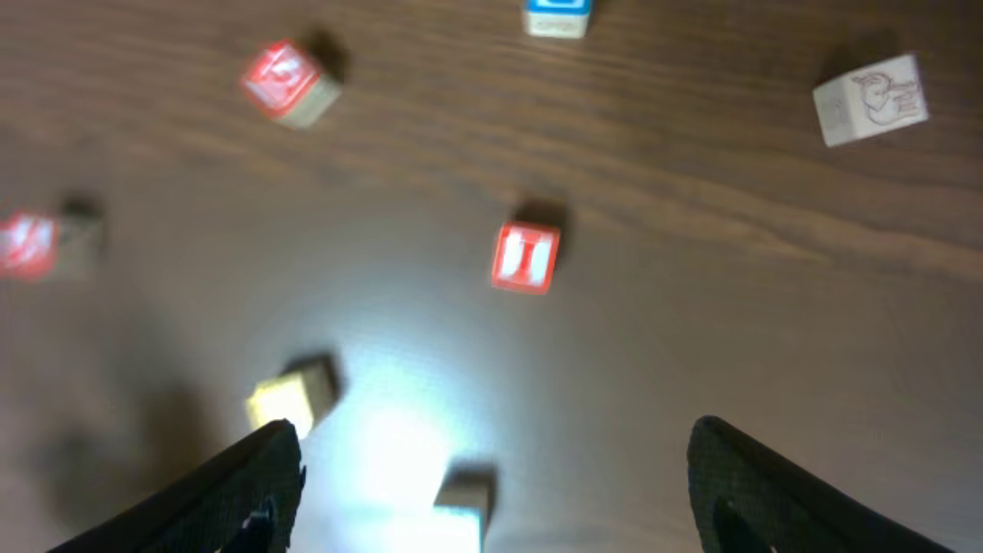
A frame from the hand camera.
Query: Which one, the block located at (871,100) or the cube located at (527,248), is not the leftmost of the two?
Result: the block
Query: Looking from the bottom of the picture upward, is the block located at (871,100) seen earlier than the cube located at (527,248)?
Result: no
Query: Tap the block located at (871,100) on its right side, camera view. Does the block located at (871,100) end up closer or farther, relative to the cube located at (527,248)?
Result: closer
